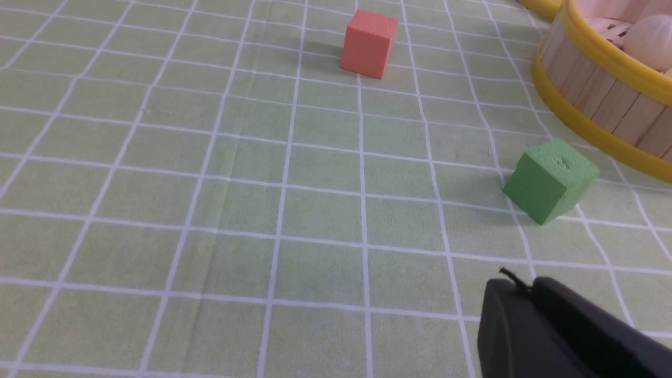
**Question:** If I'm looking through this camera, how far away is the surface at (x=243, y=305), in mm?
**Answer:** Somewhere near 236 millimeters.

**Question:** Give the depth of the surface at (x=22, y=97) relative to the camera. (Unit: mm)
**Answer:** Its depth is about 314 millimeters.

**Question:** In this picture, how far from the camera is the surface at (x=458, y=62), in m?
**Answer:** About 0.440 meters.

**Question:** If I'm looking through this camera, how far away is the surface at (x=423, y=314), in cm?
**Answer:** Depth: 24.9 centimeters.

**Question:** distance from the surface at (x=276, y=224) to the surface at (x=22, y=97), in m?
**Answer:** roughly 0.195 meters

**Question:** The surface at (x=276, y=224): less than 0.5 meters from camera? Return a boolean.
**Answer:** True

